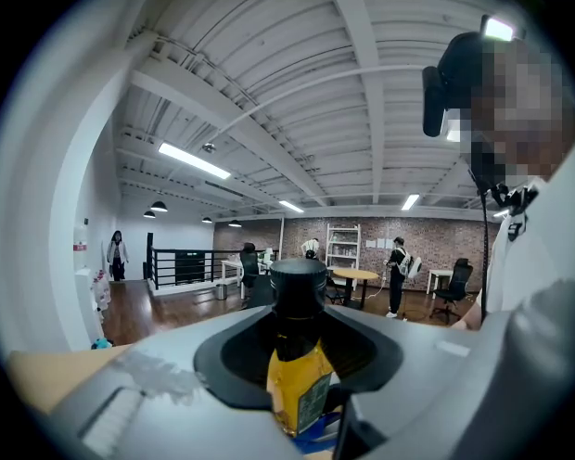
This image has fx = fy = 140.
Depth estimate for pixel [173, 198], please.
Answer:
about 4.40 m
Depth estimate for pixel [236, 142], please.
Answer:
about 2.17 m
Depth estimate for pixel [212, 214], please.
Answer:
about 5.46 m
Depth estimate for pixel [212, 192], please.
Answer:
about 3.89 m
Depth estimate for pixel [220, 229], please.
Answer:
about 6.20 m
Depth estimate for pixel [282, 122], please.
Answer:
about 1.73 m
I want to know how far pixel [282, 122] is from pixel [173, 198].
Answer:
about 4.97 m
